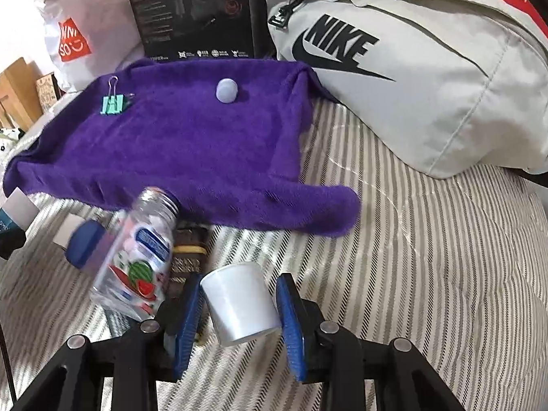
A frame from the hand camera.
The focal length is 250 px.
The small white cup seen at (240,301) has a width of 0.026 m.
In this photo, of the small white cup seen at (240,301) and the purple terry towel seen at (229,160), the more distant one is the purple terry towel.
